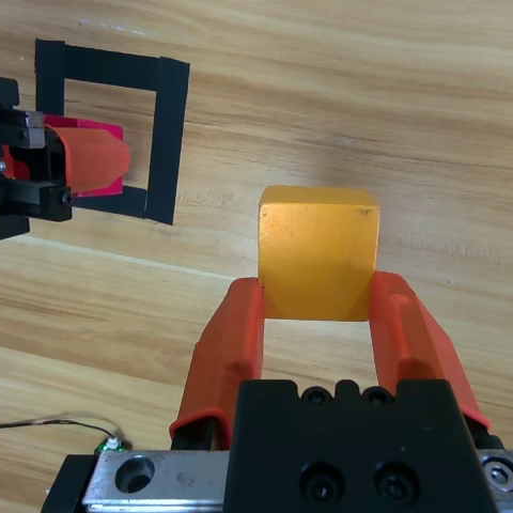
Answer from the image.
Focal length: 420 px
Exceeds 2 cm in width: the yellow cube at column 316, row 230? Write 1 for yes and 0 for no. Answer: 1
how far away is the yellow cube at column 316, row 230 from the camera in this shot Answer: 14.1 cm
